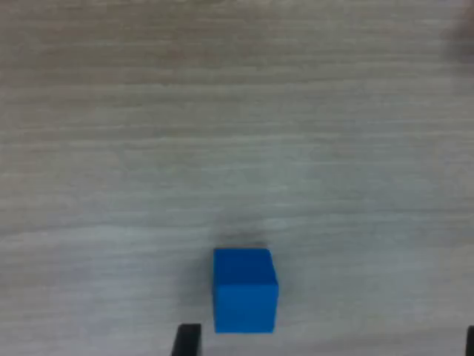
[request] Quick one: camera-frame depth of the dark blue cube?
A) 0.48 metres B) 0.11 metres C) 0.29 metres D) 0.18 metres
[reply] D
